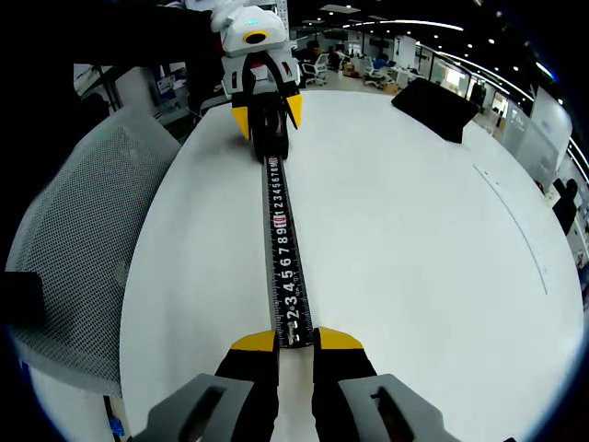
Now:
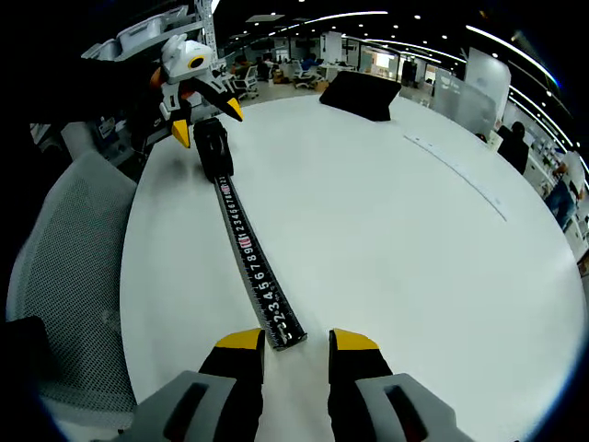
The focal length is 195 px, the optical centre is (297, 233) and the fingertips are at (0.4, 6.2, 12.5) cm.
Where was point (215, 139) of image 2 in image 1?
[272, 114]
